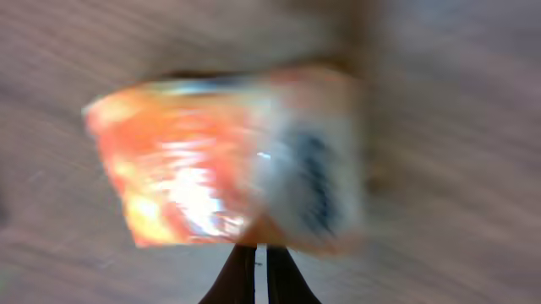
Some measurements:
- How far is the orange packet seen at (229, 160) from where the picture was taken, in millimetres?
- 85 millimetres
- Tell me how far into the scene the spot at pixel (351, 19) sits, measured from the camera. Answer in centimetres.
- 7.6 centimetres
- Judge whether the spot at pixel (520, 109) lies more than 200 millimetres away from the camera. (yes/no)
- no
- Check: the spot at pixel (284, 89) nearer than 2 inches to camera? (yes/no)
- no
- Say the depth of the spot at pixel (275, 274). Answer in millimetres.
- 67 millimetres
